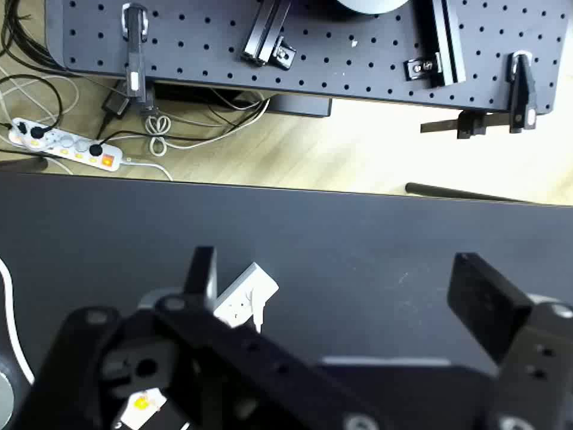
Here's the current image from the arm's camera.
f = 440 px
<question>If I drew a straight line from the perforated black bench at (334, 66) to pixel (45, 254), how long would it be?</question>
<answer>20.5 in.</answer>
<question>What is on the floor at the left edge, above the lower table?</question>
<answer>A white power strip</answer>
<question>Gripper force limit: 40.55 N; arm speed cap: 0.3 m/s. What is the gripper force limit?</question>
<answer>The gripper force limit is 40.55 N.</answer>
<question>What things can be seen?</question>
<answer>Perforated bench, dark table, clamps, power strips, cables, gripper, wooden floor</answer>
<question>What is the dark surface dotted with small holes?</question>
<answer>A perforated bench top</answer>
